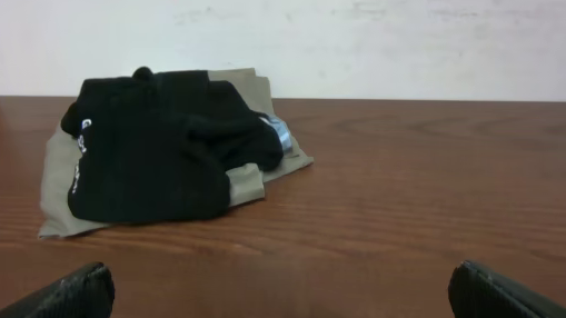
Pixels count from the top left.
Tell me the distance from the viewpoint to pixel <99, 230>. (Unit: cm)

around 34.8cm

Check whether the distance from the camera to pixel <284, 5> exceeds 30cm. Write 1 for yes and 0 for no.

1

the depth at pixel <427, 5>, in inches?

around 20.5in

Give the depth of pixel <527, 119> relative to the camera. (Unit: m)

around 0.541m

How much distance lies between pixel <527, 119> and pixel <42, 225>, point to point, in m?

around 0.648m

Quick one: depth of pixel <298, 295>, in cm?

around 28.6cm

